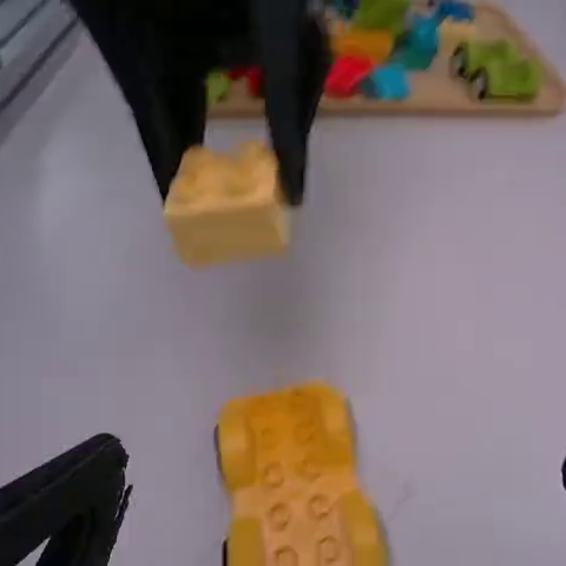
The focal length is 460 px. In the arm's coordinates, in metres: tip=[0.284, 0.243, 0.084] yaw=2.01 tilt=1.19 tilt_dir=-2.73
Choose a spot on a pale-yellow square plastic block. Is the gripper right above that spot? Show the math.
Pale-yellow square plastic block: pixel (226, 212)
Where the gripper would land: (330, 564)
Error right in the image ≈ -0.034 m
Error up in the image ≈ 0.061 m
Image right, in the arm's axes = (cos(yaw), sin(yaw)) = (cos(2.01), sin(2.01)) = (-0.425, 0.905)
Image up, in the arm's axes = (-sin(yaw), cos(yaw)) = (-0.905, -0.425)
Move = error right × image right + error up × image up = -0.034 × (-0.425, 0.905) + 0.061 × (-0.905, -0.425) = (-0.041, -0.057) m
Goal = tip + move = (0.284, 0.243) + (-0.041, -0.057) = (0.243, 0.186) m
Distance to move = √((-0.041)² + (-0.057)²) = 0.070 m
Lined up (within 0.02 m)? 0.070 ≥ 0.02, so no
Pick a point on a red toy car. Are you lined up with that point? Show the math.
Red toy car: pixel (349, 70)
Where the gripper would land: (330, 564)
Error right in the image ≈ 0.007 m
Error up in the image ≈ 0.411 m
Image right, in the arm's axes = (cos(yaw), sin(yaw)) = (cos(2.01), sin(2.01)) = (-0.425, 0.905)
Image up, in the arm's axes = (-sin(yaw), cos(yaw)) = (-0.905, -0.425)
Move = error right × image right + error up × image up = 0.007 × (-0.425, 0.905) + 0.411 × (-0.905, -0.425) = (-0.375, -0.168) m
Goal = tip + move = (0.284, 0.243) + (-0.375, -0.168) = (-0.091, 0.075) m
Distance to move = √((-0.375)² + (-0.168)²) = 0.411 m
Lined up (within 0.02 m)? 0.411 ≥ 0.02, so no
